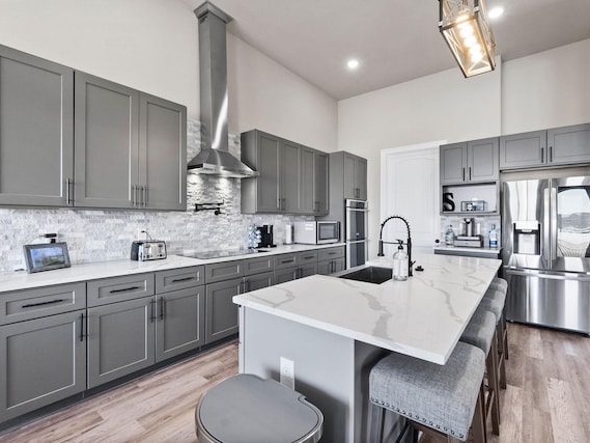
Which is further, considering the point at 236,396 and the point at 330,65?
the point at 330,65

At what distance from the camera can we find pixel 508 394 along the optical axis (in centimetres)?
214

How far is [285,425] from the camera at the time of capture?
3.30 feet

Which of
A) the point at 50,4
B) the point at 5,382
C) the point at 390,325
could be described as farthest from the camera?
the point at 50,4

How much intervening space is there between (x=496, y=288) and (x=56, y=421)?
10.8 feet

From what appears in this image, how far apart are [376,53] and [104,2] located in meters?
3.17

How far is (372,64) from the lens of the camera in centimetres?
444

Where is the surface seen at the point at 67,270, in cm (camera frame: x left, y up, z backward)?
(166, -36, -229)

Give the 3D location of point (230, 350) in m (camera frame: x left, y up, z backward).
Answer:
(0.62, -1.25, -2.96)

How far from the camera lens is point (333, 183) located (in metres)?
4.92

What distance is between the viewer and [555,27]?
11.2 ft

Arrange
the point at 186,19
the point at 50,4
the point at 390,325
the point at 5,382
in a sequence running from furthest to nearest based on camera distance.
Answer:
the point at 186,19 → the point at 50,4 → the point at 5,382 → the point at 390,325

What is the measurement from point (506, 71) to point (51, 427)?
19.9ft

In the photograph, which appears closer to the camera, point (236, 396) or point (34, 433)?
point (236, 396)

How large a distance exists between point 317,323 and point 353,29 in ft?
12.2

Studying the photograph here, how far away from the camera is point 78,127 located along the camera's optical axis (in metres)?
2.32

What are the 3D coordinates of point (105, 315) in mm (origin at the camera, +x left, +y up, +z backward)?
(1337, -667, -2197)

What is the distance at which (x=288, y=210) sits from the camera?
4211 millimetres

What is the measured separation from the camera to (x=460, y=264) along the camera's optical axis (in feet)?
8.41

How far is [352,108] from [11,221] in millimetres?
5066

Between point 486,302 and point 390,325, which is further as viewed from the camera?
point 486,302

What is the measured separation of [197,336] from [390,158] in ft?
13.3

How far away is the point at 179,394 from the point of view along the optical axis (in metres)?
2.23
